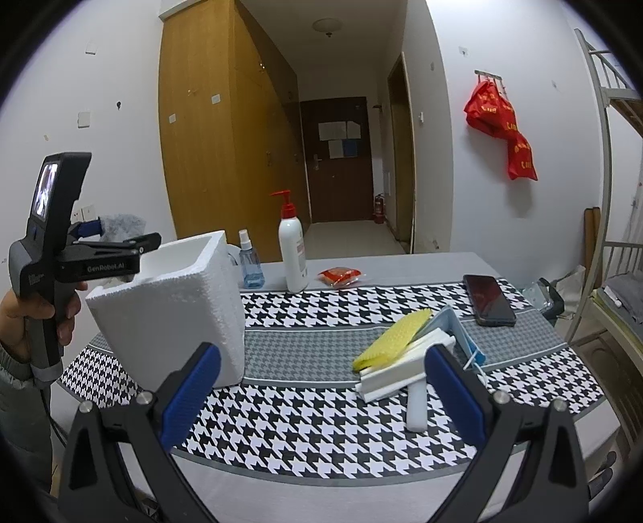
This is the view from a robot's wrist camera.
| depth order the houndstooth cloth near (321, 426) vs the spot at (319, 241) - farther | The spot at (319, 241). |
| depth order the spot at (291, 186) vs the spot at (436, 277) - farther | The spot at (291, 186). |
| depth order the spot at (342, 152) vs the spot at (500, 438) - farther | The spot at (342, 152). |
| depth order the spot at (409, 462) vs the spot at (486, 435) - farther | The spot at (409, 462). |
| real distance the houndstooth cloth near (321, 426) to the spot at (500, 438) | 22.3cm. |
| Euclidean distance the spot at (409, 462) to the spot at (291, 186) | 293.7cm. |
